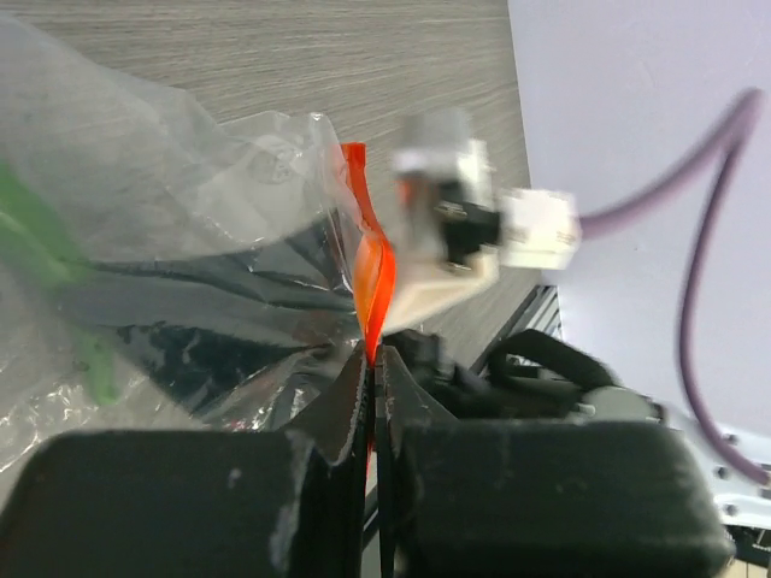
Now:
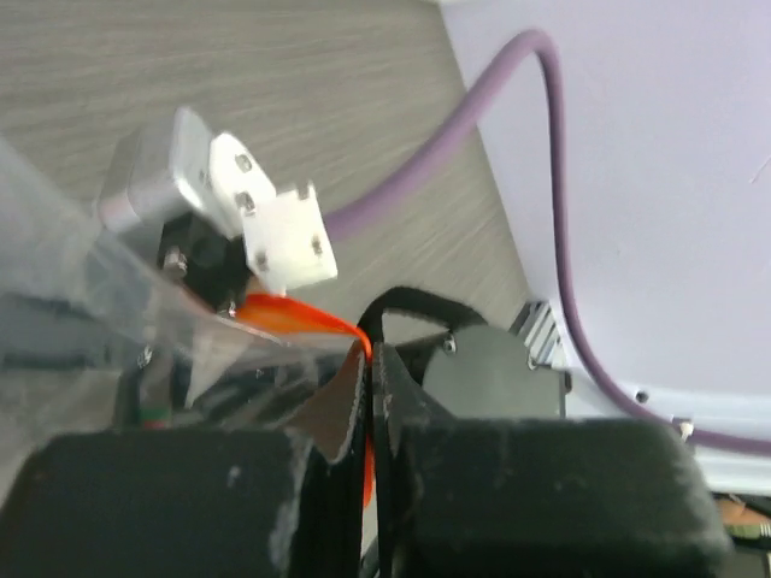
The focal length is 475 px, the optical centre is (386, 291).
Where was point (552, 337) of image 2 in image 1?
[554, 323]
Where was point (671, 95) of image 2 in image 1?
[724, 99]
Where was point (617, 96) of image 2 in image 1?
[668, 91]
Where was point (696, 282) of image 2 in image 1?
[707, 290]
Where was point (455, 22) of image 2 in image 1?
out of view
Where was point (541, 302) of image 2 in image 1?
[549, 286]
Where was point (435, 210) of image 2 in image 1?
hidden
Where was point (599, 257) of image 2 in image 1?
[616, 251]
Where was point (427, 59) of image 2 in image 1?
[484, 20]
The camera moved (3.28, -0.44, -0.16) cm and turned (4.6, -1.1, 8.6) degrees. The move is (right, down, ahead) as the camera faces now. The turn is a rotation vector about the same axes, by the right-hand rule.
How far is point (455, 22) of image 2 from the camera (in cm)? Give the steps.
Same point in image 1: out of view, so can't triangulate
Depth by eye: about 65.9 cm
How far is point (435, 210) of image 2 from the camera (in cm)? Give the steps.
Same point in image 1: hidden, so can't triangulate
Depth by eye: about 55.5 cm
